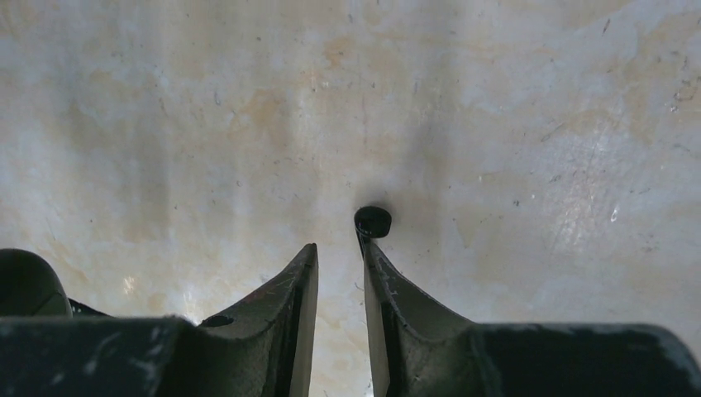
[INFO] estimated depth of point (x=169, y=121): 206 mm
[INFO] depth difference (the table at (x=165, y=124) farther than point (x=293, y=343)): 124 mm
[INFO] point (x=262, y=104) distance from viewpoint: 183 mm
